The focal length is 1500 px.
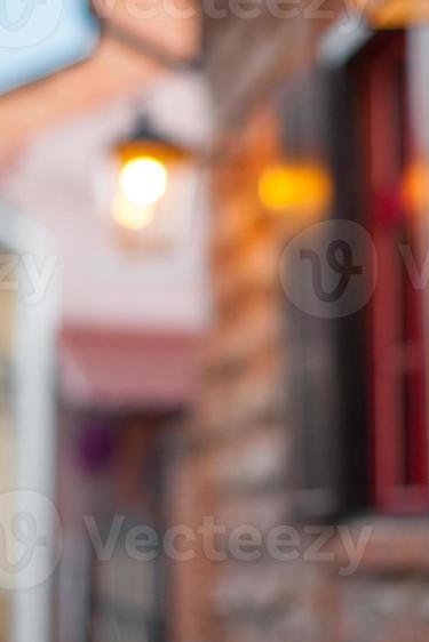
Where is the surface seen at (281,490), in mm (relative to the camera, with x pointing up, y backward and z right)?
(-686, -6067, 273)

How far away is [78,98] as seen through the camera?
15.2 m

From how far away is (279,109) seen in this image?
5832 millimetres

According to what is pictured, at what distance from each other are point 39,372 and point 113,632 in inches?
138

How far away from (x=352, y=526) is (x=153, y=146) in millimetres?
2303

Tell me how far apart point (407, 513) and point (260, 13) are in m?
2.58

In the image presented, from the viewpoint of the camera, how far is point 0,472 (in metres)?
14.9

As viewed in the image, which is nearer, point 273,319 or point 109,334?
point 273,319

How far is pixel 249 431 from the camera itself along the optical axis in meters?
6.53

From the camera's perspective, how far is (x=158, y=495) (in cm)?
993

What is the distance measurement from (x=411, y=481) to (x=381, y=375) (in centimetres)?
40

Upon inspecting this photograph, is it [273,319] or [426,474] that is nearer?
[426,474]

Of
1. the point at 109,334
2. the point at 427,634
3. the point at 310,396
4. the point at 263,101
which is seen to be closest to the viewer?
the point at 427,634

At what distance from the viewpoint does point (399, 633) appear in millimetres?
4774

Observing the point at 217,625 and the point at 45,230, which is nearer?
the point at 217,625

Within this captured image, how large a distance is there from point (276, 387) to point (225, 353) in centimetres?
79

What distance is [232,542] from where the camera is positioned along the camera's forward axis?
6.73m

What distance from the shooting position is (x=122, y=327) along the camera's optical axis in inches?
507

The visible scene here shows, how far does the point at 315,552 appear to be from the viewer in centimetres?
556

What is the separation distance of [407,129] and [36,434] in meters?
8.58

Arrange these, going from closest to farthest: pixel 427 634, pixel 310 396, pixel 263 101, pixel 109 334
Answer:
pixel 427 634
pixel 310 396
pixel 263 101
pixel 109 334

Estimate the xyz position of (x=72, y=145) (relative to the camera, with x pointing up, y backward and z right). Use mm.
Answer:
(1645, -14016, -1329)

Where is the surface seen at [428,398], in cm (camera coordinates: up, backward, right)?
(-25, -491, 70)
